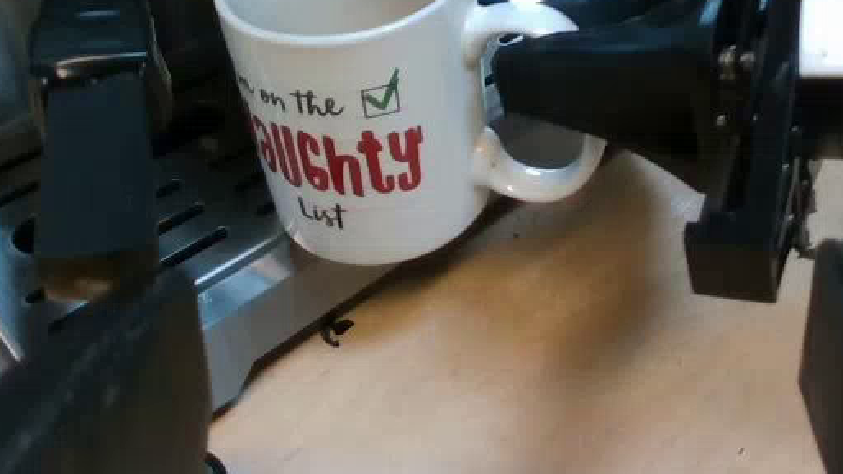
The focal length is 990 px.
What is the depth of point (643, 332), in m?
0.405
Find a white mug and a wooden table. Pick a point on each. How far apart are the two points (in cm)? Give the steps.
White mug: at (346, 81), depth ≈ 28.1 cm
Wooden table: at (625, 343), depth ≈ 40.0 cm
Difference across the image ≈ 14.1 cm
Depth difference = 40.0 − 28.1 = 11.9 cm
Straight-line distance = √(difference across the image² + depth difference²) = √(14.1² + 11.9²) = 18.5 cm
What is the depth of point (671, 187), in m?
0.467
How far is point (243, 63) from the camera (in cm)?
29.1
